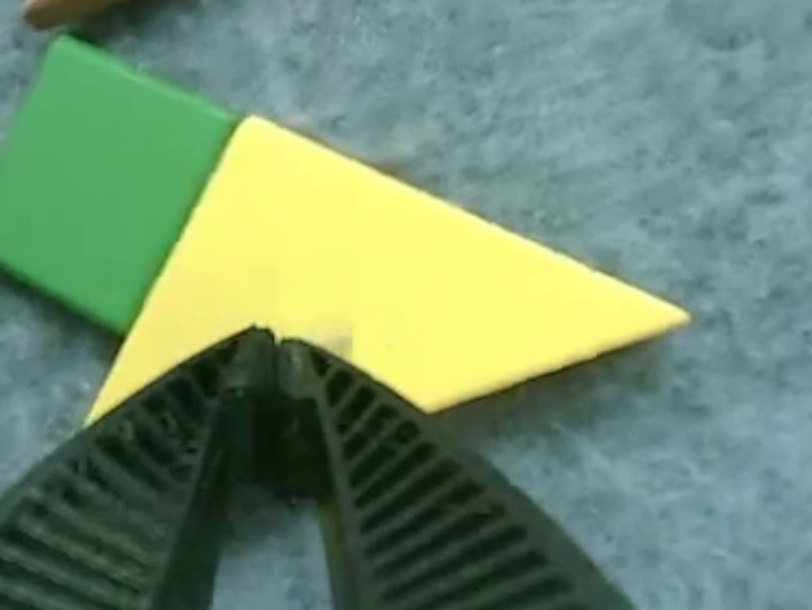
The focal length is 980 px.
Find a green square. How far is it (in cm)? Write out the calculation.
Position in the image: (103, 166)
Endpoints: (41, 287), (148, 76)
Span in the image = √((148 - 41)² + (287 - 76)²) = 237 px
Real span ≈ 3.5 cm
Depth = focal length × real span / span in the image = 980 × 3.5 / 237 = 14.5 cm
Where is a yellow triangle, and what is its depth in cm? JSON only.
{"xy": [310, 247], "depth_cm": 13.7}
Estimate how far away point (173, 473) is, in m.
0.10
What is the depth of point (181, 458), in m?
0.10
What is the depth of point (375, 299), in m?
0.13
